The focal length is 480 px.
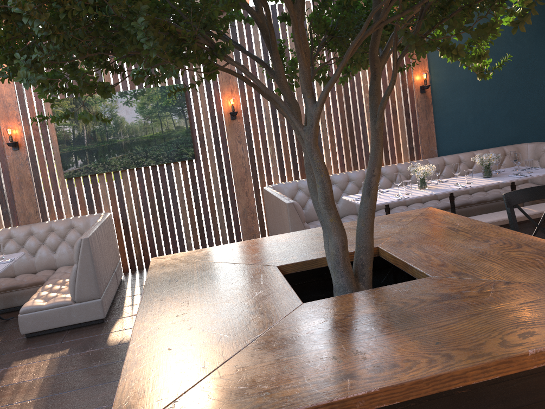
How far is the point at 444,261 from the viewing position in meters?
2.04

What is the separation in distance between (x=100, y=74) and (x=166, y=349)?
5.21 metres

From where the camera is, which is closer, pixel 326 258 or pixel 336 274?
pixel 336 274

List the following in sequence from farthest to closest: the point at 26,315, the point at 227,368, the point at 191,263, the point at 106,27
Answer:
1. the point at 26,315
2. the point at 191,263
3. the point at 106,27
4. the point at 227,368

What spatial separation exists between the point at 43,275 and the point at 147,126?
7.08 feet

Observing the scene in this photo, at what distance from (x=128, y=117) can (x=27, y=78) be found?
4571 mm

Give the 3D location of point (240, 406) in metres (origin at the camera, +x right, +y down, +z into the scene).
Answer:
(-0.08, 0.49, 1.21)

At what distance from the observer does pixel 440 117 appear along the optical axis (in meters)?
6.95

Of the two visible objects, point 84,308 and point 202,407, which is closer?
point 202,407

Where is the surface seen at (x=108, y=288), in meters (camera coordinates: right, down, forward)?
(-1.71, 0.87, 5.04)

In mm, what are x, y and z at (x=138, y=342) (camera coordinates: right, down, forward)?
(-461, 469, 1676)

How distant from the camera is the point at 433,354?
1.32m

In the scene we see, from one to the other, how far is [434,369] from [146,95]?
552 centimetres

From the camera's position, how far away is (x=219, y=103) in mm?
6306

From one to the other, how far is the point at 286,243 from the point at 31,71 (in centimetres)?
155

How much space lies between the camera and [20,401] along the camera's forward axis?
345cm

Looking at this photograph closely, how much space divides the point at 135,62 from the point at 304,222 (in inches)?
105

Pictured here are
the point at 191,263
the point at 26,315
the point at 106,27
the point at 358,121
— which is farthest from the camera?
the point at 358,121

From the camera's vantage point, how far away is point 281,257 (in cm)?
244

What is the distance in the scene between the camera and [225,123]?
635cm

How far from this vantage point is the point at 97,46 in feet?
6.16

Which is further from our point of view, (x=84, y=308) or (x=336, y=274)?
(x=84, y=308)

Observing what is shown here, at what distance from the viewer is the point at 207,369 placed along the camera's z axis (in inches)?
55.9
